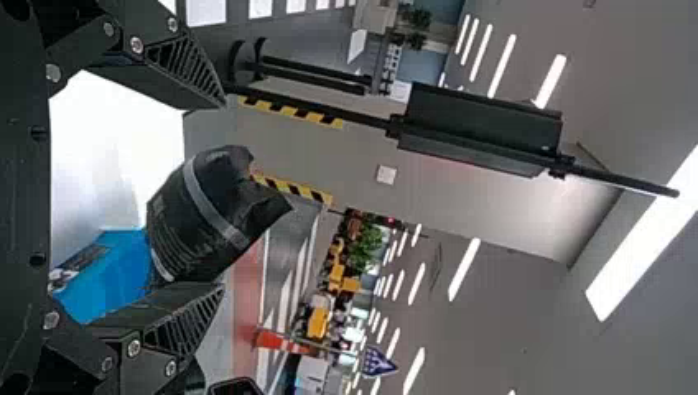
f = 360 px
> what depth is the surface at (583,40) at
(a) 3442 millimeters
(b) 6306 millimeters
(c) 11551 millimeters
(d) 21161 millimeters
a
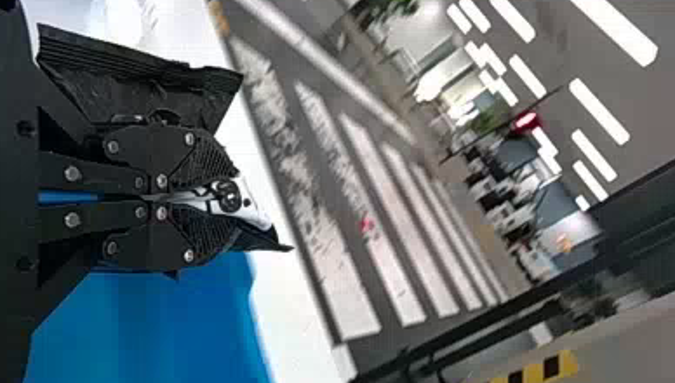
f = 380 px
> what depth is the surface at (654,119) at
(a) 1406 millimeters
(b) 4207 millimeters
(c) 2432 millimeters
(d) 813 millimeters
b
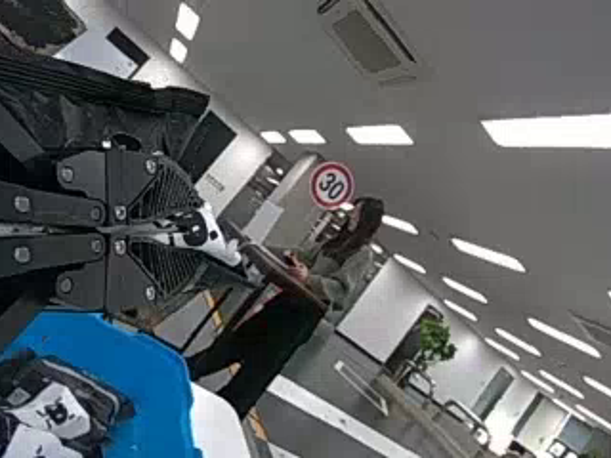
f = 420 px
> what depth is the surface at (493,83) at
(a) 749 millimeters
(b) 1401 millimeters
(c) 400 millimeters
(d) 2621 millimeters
d
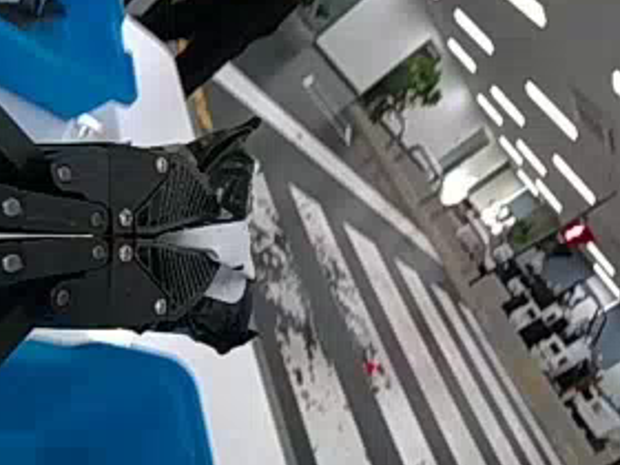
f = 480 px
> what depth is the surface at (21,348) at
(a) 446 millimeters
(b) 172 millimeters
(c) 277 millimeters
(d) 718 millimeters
c
